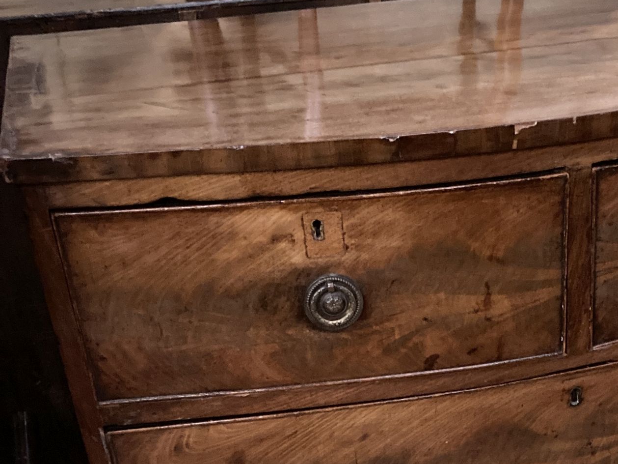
**If you measured the top left drawer at 321,277 with a tape, what would you get along its longest side?**
About 0.5m

**please estimate depth for the drawer front at 493,456**
About 1.6m

**How far is the drawer front at 493,456 away from the top left drawer at 321,277?**
About 0.3m

**What distance separates the top left drawer at 321,277 from the camera?**
About 1.4m

